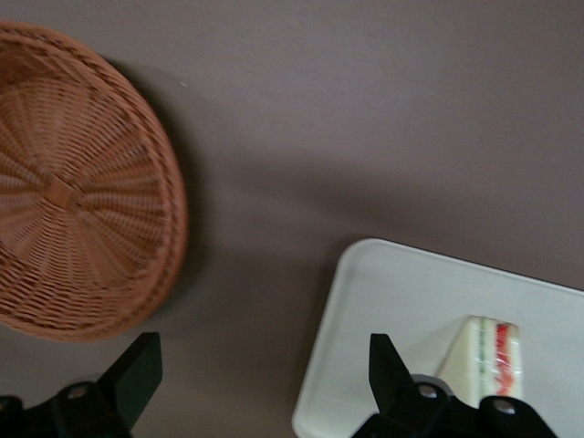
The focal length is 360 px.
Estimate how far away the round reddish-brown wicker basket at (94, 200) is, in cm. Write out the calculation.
Actual span: about 26.5 cm
Edge pixels: (93, 52), (93, 338)
Apparent span = 338 - 52 = 286 px
Depth = focal length * actual span / apparent span = 360 * 26.5 / 286 = 33.4 cm
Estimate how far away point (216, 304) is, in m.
0.389
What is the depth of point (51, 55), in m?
0.287
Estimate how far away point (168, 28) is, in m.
0.317
